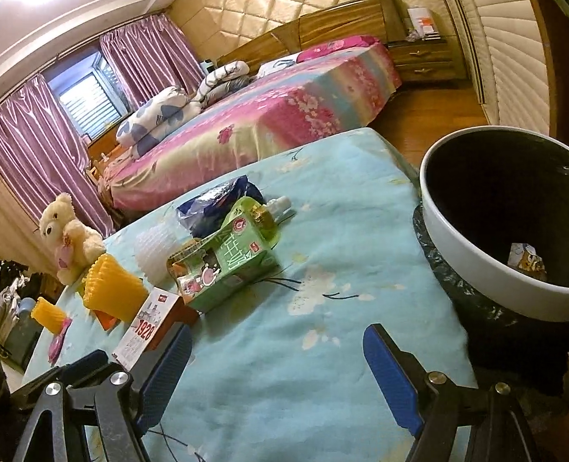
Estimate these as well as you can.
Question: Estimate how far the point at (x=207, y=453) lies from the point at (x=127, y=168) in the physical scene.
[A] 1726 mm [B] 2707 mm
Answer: A

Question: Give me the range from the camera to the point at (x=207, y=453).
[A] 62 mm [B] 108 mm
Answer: B

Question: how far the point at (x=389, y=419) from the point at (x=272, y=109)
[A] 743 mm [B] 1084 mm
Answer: A

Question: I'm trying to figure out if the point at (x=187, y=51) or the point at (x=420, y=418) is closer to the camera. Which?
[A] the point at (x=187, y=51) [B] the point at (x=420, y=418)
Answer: B

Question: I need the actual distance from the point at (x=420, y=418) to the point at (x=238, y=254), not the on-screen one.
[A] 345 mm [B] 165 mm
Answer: B

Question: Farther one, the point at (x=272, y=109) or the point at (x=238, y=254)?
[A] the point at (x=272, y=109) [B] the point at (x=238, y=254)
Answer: A

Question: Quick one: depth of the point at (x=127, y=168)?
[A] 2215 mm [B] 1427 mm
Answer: B

